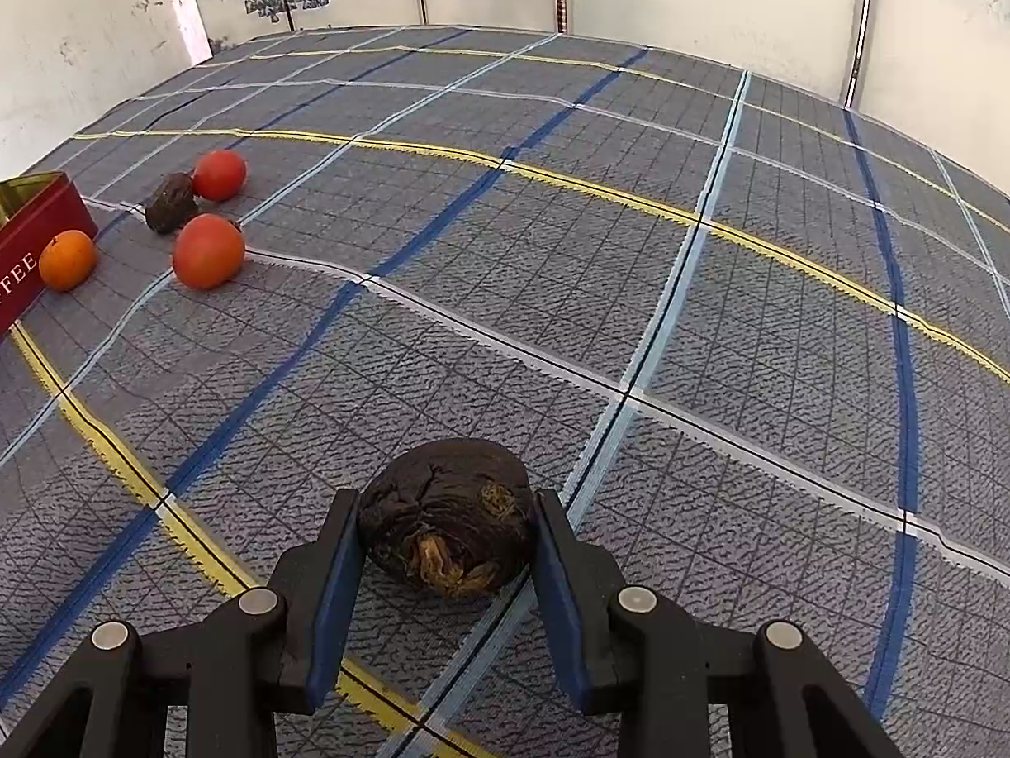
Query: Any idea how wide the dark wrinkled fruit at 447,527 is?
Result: approx. 3.6 cm
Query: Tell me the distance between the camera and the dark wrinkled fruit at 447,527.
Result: approx. 9.7 cm
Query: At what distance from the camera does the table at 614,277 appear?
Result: approx. 18.3 cm
